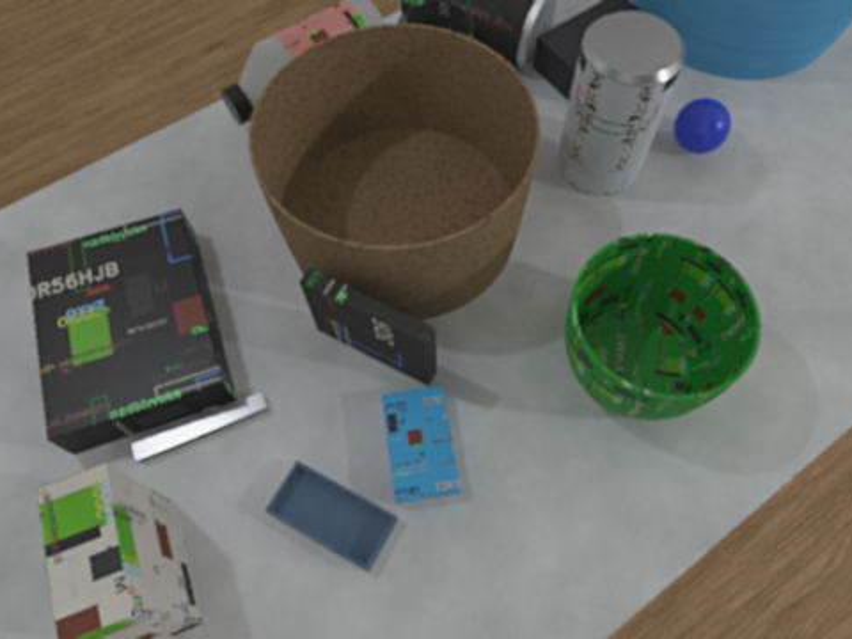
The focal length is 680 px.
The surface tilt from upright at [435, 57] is 2°.
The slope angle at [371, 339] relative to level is 90°.
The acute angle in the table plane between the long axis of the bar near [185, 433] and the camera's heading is 69°.
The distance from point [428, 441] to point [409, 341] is 6.8 cm.
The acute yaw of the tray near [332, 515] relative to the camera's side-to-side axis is 29°.
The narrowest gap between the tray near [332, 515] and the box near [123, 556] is 5.3 cm.
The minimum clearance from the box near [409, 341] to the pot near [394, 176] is 0.8 cm.
